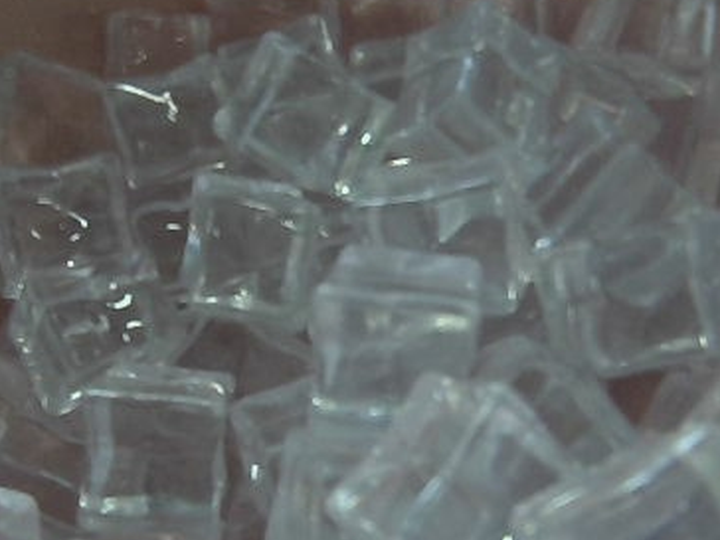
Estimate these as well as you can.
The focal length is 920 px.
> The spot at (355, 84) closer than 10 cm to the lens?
nope
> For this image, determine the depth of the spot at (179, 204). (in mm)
227 mm
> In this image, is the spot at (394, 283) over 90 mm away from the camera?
yep
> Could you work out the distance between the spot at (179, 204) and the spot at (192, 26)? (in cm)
6.1 cm
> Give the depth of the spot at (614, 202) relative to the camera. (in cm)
19.2 cm
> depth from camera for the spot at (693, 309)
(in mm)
173 mm
